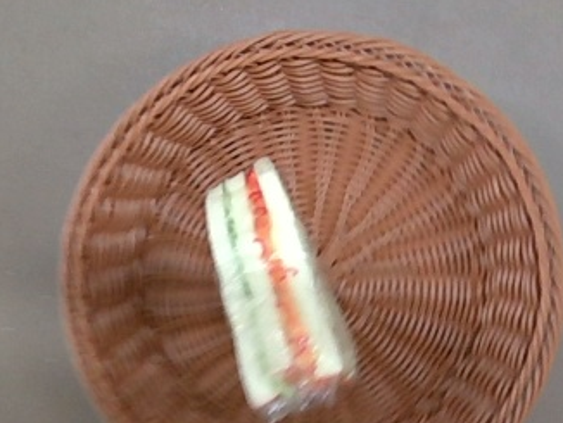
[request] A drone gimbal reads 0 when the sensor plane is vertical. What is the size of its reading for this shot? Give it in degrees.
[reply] 85°.
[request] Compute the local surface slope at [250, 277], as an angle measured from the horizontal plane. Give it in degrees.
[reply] 41°.
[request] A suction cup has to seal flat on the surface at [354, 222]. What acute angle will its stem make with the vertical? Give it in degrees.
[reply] 3°.
